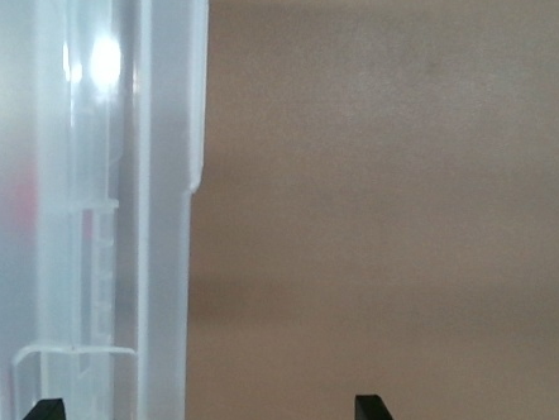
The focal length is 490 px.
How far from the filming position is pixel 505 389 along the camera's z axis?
347 mm

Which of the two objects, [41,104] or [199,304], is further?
[199,304]

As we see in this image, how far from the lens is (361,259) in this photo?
0.324 metres

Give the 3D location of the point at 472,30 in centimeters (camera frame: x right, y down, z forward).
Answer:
(11.5, -10.7, 30.5)

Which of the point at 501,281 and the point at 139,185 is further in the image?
the point at 501,281

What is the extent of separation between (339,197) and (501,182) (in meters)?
0.104

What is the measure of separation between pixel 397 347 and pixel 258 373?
9.7 cm

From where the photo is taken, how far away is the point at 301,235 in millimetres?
318

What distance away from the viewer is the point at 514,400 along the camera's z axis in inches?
13.76

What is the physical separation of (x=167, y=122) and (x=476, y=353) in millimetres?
280

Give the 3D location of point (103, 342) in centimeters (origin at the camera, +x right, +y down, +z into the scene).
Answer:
(-7.6, 5.7, 20.4)

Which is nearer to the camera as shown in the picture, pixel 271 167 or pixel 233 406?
pixel 271 167

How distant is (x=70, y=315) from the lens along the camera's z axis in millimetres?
206

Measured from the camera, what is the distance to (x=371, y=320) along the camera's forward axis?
1.088 ft

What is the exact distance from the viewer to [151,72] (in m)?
0.154

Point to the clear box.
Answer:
[158,238]

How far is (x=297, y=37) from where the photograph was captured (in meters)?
0.298

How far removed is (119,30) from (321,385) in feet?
0.851
